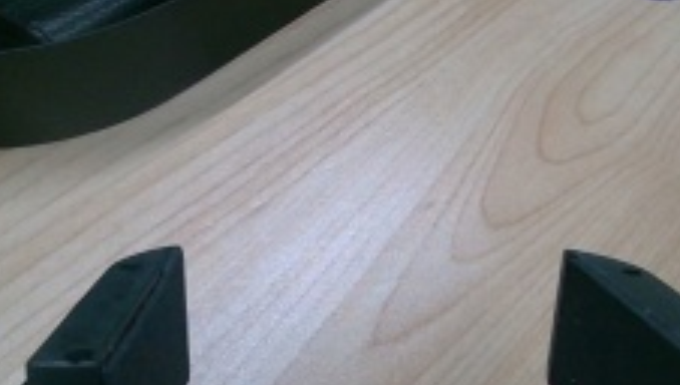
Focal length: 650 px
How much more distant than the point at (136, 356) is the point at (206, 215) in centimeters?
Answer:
9.1 cm, approximately.
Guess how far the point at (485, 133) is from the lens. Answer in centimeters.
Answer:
Somewhere near 19.1 cm.
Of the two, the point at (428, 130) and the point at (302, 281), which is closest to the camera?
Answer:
The point at (302, 281).
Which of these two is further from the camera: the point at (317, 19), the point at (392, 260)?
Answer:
I think the point at (317, 19).
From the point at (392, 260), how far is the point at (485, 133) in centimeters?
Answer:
approx 5.4 cm
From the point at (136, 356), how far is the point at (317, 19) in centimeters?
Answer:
I get 16.7 cm.
